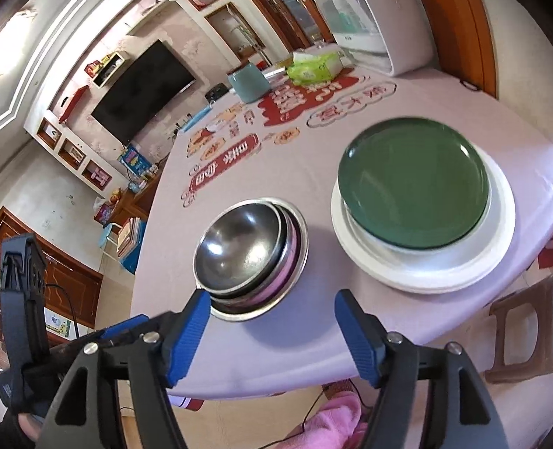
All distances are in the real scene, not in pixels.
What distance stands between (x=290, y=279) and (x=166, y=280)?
0.30 metres

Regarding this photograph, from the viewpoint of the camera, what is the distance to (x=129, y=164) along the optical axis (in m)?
2.13

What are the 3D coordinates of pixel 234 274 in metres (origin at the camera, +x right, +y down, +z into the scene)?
(-0.041, 0.049, 0.215)

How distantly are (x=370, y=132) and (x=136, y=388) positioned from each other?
0.31 meters

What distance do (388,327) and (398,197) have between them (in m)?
0.13

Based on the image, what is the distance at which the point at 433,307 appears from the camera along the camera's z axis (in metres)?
0.16

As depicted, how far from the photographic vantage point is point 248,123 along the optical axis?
22.82 inches

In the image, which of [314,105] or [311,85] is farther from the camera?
[311,85]

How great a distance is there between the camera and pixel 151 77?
160.1cm

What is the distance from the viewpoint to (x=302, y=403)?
28.52 inches

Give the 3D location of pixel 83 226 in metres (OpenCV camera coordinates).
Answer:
(-3.121, 0.001, 2.661)

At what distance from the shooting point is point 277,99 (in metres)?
0.58

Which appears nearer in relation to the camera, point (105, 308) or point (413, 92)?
point (413, 92)

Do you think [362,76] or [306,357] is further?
[362,76]

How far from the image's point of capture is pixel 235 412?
814 mm

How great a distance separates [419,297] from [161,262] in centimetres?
45.2

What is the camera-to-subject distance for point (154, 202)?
0.64m
